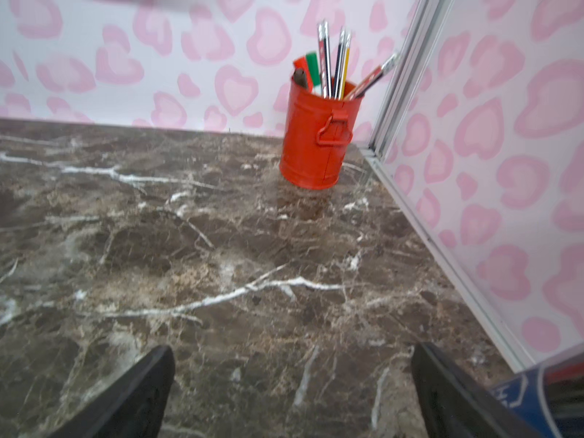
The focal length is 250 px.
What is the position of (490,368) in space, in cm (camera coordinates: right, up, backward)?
(16.6, -11.7, -20.6)

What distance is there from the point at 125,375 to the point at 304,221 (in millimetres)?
235

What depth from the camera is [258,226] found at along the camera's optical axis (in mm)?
278

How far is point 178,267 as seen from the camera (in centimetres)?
22.5

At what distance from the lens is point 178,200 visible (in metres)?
0.29

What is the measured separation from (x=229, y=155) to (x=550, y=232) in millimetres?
401

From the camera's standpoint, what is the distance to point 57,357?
16.2 cm

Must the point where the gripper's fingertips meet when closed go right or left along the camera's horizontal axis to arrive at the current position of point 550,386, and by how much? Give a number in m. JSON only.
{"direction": "right", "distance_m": 0.116}

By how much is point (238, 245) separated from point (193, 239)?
46 mm

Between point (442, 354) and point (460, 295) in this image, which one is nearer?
point (442, 354)

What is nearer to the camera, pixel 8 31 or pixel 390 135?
pixel 8 31

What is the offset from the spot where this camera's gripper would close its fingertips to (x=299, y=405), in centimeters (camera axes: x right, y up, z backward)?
(0.6, -6.7, -7.1)

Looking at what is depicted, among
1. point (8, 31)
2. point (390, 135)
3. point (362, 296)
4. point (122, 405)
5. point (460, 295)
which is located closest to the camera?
point (122, 405)

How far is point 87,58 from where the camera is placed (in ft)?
1.17

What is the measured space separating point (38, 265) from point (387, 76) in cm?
53.6

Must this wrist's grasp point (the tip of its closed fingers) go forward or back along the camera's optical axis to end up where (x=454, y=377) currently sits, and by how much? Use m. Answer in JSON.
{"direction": "back", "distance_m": 0.022}

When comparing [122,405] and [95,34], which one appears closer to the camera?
[122,405]

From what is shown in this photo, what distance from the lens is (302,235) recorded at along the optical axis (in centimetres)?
27.9

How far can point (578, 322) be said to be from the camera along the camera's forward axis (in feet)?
0.80

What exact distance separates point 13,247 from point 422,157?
0.53 meters

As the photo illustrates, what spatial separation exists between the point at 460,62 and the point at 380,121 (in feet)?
0.50

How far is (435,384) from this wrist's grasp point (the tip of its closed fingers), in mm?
49

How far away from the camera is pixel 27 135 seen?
0.33 meters

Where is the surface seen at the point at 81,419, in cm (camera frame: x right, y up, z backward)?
(-5.3, -4.7, -6.1)

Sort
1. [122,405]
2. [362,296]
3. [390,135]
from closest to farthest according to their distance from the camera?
1. [122,405]
2. [362,296]
3. [390,135]

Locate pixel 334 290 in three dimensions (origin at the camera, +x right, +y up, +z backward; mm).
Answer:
(41, -64, -235)

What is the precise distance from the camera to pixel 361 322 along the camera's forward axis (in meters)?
0.22
